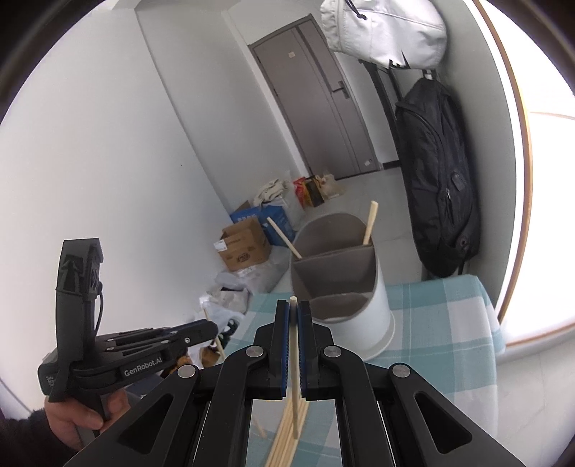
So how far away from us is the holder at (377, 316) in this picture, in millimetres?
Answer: 237 millimetres
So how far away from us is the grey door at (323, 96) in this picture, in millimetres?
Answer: 1973 millimetres
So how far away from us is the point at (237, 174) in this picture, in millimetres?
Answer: 1622 millimetres
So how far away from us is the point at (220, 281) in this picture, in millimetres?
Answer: 1285 millimetres
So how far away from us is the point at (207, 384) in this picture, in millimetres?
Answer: 64 millimetres
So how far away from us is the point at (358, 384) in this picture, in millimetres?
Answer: 59 millimetres
